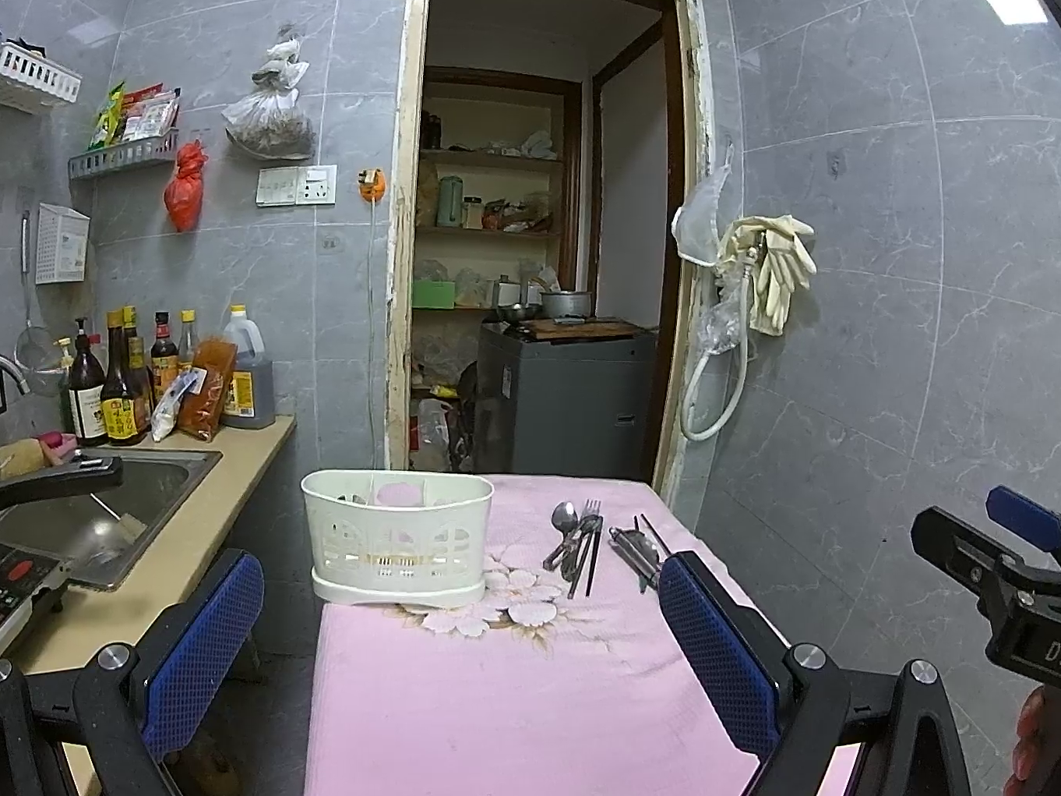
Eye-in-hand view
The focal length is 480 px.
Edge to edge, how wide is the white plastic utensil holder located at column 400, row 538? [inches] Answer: 6.8 inches
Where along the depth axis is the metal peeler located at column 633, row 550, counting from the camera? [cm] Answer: 54.7 centimeters
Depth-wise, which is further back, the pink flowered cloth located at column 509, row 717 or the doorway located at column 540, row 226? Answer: the doorway
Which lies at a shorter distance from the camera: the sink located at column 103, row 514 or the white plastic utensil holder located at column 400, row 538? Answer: the white plastic utensil holder
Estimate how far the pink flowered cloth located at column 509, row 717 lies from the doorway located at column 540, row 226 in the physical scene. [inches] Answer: 86.8 inches
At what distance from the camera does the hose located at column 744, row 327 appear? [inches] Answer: 35.3 inches
